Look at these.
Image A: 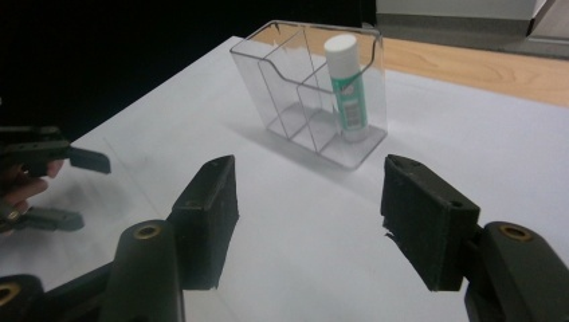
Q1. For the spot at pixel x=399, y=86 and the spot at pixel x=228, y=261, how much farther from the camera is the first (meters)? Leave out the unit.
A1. 0.082

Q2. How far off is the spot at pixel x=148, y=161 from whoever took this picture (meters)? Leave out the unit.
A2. 0.365

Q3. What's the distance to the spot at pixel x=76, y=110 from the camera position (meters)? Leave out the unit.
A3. 0.677

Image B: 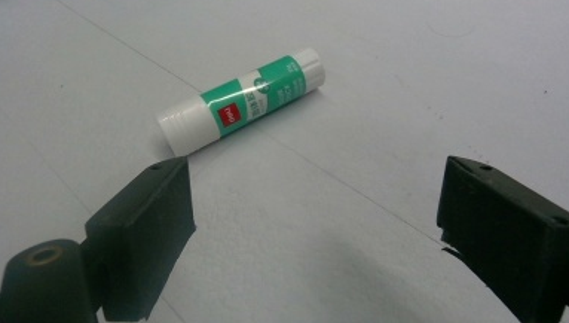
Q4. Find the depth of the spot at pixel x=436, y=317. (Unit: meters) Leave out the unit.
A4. 0.127

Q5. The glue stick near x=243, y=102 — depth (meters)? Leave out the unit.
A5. 0.172

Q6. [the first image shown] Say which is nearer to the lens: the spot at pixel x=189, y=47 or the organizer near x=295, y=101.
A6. organizer near x=295, y=101

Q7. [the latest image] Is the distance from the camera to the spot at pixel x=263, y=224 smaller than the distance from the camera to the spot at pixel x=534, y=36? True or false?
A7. true

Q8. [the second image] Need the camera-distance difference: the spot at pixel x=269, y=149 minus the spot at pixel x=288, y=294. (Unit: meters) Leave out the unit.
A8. 0.043

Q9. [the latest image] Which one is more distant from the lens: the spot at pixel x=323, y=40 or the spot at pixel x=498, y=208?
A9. spot at pixel x=323, y=40

